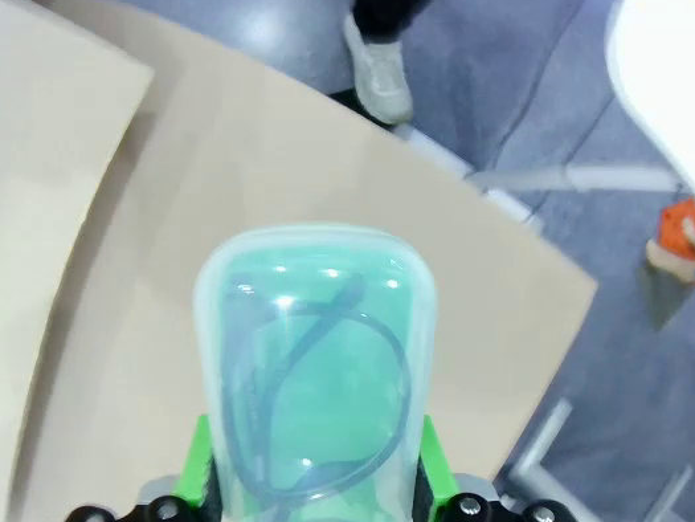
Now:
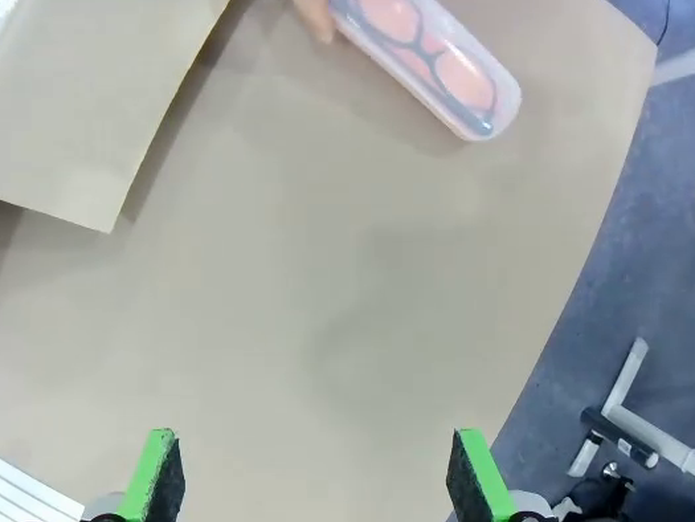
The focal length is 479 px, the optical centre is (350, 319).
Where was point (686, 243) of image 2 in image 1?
[621, 303]
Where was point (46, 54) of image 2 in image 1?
out of view
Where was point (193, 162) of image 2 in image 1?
[51, 484]
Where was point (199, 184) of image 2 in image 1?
[61, 504]
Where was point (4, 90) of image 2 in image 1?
out of view
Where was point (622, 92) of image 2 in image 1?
[533, 363]
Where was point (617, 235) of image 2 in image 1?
hidden
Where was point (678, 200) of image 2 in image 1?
[617, 260]
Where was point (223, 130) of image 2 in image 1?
[71, 459]
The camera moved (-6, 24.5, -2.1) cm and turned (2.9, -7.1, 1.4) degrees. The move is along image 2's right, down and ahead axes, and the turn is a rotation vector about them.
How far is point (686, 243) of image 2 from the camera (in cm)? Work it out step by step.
Same point in image 1: (621, 303)
Lens distortion: too large to triangulate
Depth by eye ≈ 131.4 cm
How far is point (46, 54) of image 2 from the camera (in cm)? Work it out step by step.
Same point in image 1: out of view, so can't triangulate
Depth by eye ≈ 21.3 cm
